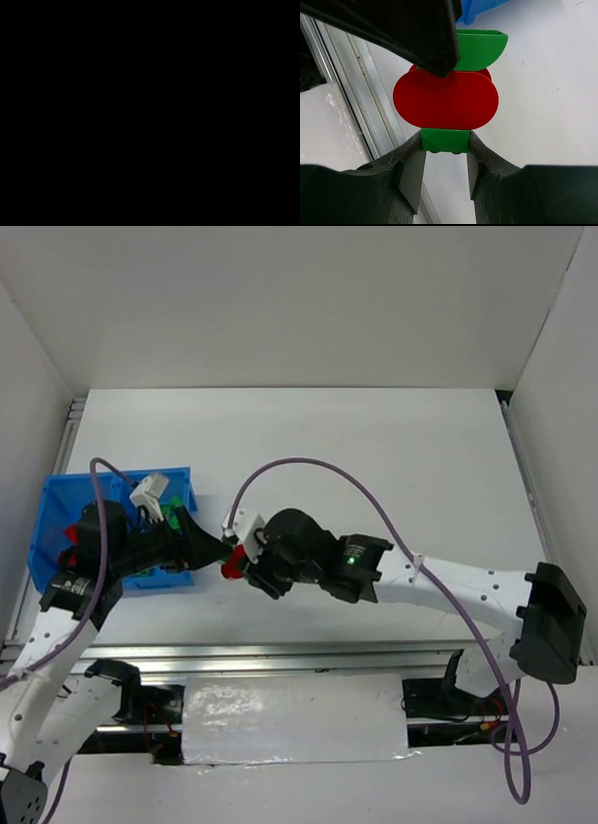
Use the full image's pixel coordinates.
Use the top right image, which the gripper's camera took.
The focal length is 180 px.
Q1. For my depth test, please say which of the red-and-green lego at (x=445, y=99) and the spot at (x=392, y=29) is the farther object.
A1. The red-and-green lego at (x=445, y=99).

Q2. Can you tell me whether the spot at (x=396, y=165) or the spot at (x=460, y=202) is closer to the camera?
A2. That's the spot at (x=396, y=165).

Q3. closer to camera: the spot at (x=445, y=189) or the spot at (x=436, y=79)?
A3. Looks like the spot at (x=436, y=79).

Q4. For my depth test, please say which of the spot at (x=354, y=63) and the spot at (x=431, y=36) is the farther object.
A4. The spot at (x=354, y=63) is further away.

Q5. Estimate the true distance between the red-and-green lego at (x=445, y=99) and the spot at (x=460, y=202).
A5. 25.9 centimeters or so.

Q6. If you stretched a string from the spot at (x=436, y=79) straight to the spot at (x=445, y=189), how long would it be?
A6. Approximately 25.5 centimeters.

Q7. Estimate, in the real 3D scene, the distance from the spot at (x=392, y=29) to the spot at (x=431, y=36).
A7. Somewhere around 1.4 centimeters.

